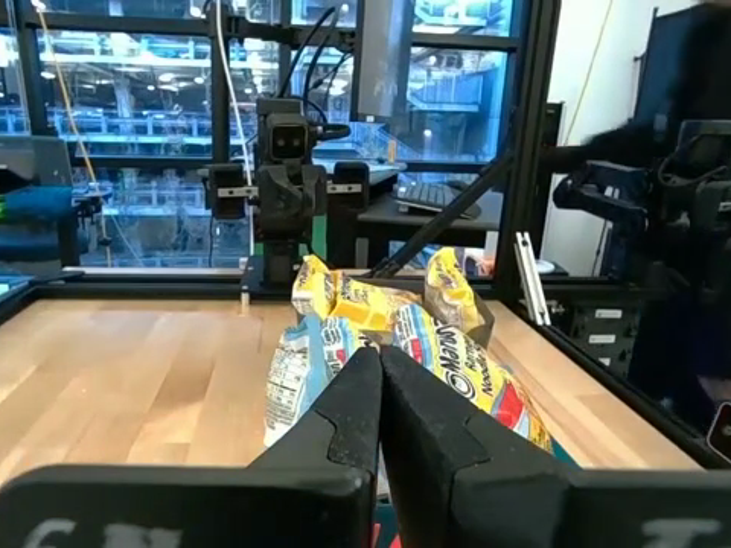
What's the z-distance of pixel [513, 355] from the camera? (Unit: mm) 617
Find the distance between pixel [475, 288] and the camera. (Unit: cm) 83.5
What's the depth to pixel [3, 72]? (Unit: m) 2.706
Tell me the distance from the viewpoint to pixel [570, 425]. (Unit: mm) 471
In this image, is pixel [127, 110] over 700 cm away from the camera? no
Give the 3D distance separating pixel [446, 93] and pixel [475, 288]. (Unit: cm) 307.4
